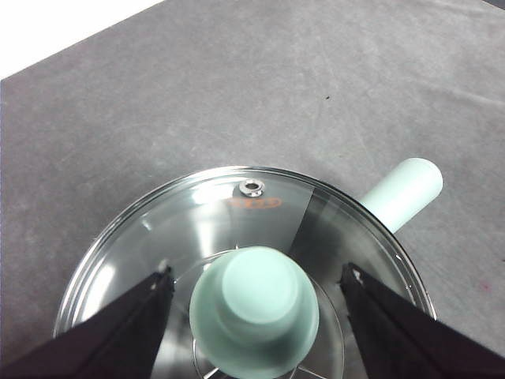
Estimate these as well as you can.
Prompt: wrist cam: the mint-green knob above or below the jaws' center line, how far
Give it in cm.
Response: down: 0.6

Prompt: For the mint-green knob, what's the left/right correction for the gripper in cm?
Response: left: 0.2

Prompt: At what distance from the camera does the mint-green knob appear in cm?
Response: 11.5

